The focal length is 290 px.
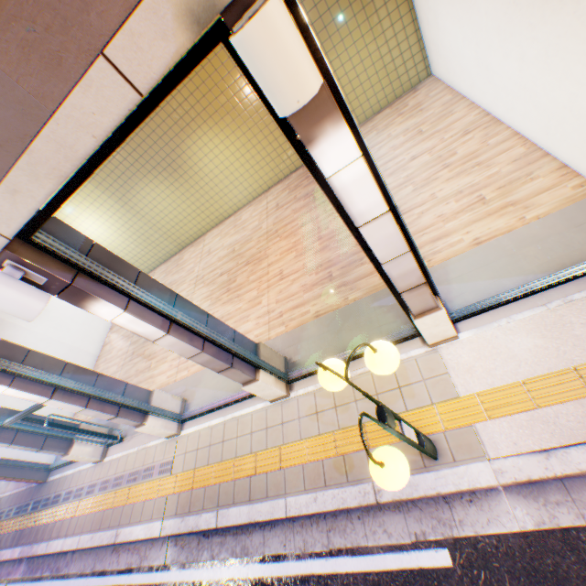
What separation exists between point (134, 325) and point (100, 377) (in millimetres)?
2926

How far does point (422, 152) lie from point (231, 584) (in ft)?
28.6

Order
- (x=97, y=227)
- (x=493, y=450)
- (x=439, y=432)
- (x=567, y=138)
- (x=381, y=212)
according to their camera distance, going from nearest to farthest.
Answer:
(x=381, y=212) → (x=493, y=450) → (x=439, y=432) → (x=567, y=138) → (x=97, y=227)

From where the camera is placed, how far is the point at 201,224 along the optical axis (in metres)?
11.1

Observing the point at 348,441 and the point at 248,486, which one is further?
the point at 248,486

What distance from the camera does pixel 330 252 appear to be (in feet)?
21.8

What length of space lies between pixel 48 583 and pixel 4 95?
386 inches

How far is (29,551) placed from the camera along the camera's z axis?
23.6ft

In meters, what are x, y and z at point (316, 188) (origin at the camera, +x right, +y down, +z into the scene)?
(0.68, -3.05, 8.52)

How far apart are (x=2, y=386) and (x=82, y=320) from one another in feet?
25.9

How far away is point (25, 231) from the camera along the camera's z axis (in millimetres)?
2625

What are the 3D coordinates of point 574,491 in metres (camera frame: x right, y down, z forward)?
(2.79, 1.96, 2.90)

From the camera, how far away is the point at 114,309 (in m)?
3.23

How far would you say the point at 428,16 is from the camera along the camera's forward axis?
21.3 feet

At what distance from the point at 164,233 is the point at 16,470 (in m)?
8.33

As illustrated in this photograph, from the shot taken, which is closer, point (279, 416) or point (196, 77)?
point (279, 416)

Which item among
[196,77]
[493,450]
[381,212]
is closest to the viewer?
[381,212]

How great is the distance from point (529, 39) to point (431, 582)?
6.78 m

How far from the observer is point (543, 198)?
4457mm

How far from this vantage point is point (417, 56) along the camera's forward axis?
25.4 ft

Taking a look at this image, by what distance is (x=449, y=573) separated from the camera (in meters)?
3.10

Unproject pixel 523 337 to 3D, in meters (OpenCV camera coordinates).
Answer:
(2.87, 0.55, 3.65)

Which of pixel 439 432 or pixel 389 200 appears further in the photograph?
pixel 439 432
